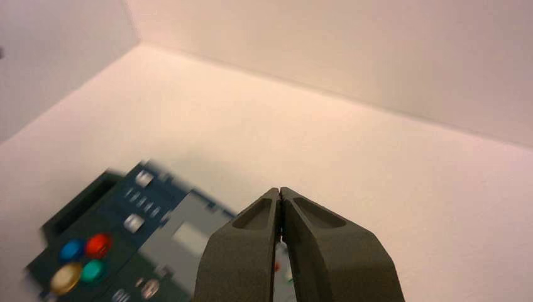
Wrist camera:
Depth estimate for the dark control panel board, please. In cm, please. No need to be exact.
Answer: 36 centimeters.
